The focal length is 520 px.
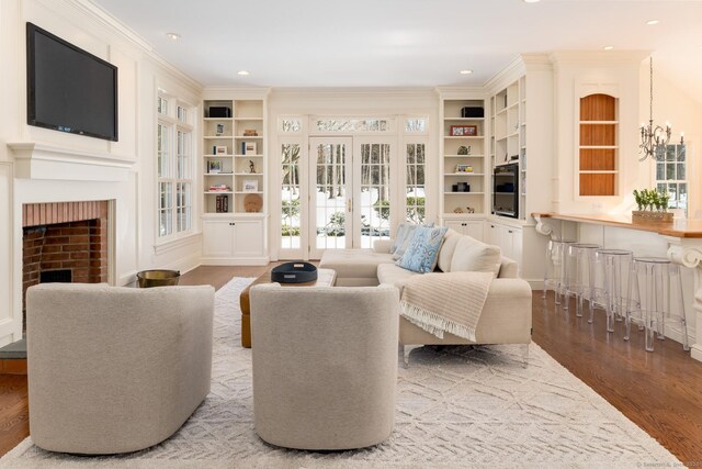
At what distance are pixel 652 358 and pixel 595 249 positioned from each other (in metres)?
1.53

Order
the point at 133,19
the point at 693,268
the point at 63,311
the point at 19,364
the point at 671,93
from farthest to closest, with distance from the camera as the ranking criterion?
1. the point at 671,93
2. the point at 133,19
3. the point at 693,268
4. the point at 19,364
5. the point at 63,311

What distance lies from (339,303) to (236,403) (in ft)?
3.40

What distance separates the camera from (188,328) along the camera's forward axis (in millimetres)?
2289

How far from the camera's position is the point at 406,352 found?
3.36m

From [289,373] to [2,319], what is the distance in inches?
102

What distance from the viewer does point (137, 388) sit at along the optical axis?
6.91 feet

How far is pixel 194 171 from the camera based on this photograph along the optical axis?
26.2ft

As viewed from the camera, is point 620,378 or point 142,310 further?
point 620,378

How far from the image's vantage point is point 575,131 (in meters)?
6.11

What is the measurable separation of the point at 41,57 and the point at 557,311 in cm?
496

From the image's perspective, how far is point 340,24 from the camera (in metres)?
5.10

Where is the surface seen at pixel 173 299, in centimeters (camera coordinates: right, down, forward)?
(-73, 27, 216)

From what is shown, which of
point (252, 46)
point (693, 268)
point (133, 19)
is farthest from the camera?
point (252, 46)

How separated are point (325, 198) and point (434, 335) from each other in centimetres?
561

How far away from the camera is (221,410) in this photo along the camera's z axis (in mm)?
2637

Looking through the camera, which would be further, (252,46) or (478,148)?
(478,148)

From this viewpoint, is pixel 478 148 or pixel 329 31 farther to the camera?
pixel 478 148

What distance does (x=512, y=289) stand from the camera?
10.8ft

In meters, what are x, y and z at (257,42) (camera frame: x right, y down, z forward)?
(-1.03, -2.10, 5.72)

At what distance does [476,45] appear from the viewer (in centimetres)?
585

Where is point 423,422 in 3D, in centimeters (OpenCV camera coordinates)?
(35, 91, 252)

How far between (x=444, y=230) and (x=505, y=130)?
333 cm
